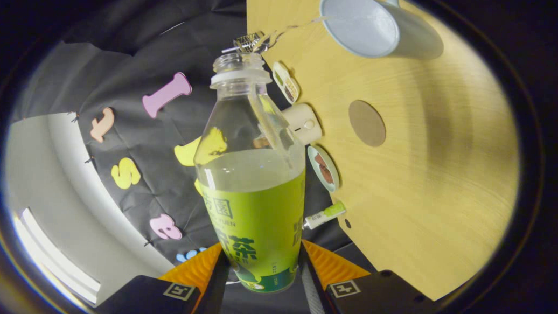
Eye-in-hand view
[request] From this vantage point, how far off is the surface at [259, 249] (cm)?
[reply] 8.4
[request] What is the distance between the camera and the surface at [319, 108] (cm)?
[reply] 55.5
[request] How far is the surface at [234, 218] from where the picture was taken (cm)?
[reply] 7.7
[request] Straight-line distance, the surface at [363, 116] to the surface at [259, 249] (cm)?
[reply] 36.4
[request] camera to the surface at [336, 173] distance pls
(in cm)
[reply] 61.3
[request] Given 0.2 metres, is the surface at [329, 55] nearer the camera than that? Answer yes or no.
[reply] no
